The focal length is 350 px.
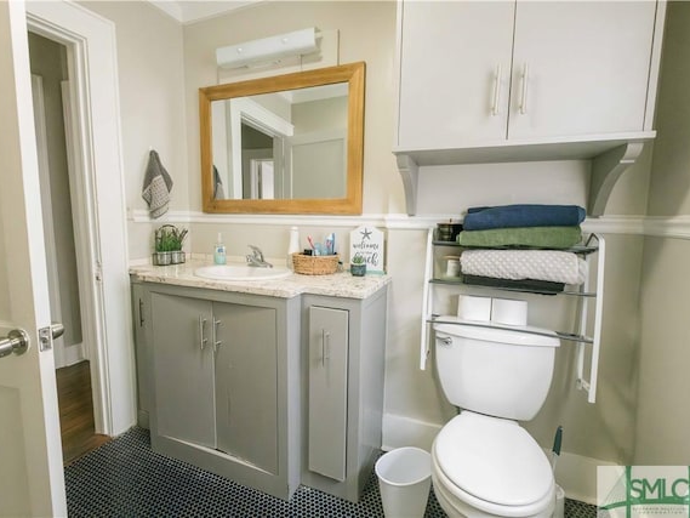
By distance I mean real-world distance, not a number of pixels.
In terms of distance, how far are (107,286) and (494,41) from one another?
2026 mm

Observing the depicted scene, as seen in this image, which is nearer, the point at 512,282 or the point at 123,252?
the point at 512,282

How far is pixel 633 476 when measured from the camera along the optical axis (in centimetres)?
140

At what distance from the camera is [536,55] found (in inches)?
47.8

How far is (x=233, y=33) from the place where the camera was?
1.99m

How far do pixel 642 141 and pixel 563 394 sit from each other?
3.49 ft

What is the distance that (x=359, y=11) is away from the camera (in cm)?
172

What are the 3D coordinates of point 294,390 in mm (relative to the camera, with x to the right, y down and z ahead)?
(-217, 549, 1468)

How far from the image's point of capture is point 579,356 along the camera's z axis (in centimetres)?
148

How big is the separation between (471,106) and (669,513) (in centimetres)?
149

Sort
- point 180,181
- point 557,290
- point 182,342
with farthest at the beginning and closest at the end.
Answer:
1. point 180,181
2. point 182,342
3. point 557,290

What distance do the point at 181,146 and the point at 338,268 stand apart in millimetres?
1290

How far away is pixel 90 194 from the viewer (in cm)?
169

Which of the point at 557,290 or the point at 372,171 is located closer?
the point at 557,290

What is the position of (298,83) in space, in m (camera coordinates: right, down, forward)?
(-0.25, -0.93, 1.85)

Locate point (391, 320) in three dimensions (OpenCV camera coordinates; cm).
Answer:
(23, 31, 178)

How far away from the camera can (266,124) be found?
1.97 meters

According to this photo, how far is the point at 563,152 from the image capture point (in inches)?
53.5

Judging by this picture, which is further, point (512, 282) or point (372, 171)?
point (372, 171)

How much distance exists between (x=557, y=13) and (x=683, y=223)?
2.62 ft

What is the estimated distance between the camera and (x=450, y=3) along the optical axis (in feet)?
4.20

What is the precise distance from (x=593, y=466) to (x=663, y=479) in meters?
0.39

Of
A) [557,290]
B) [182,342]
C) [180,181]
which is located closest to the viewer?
[557,290]
